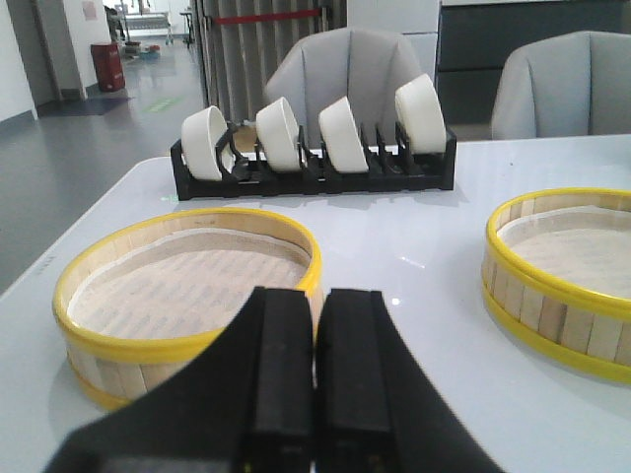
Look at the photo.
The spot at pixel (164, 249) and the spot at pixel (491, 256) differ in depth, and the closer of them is the spot at pixel (491, 256).
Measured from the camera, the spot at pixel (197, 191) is 71.3 centimeters away.
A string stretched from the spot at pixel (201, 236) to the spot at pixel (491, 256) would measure 29.6 centimeters.
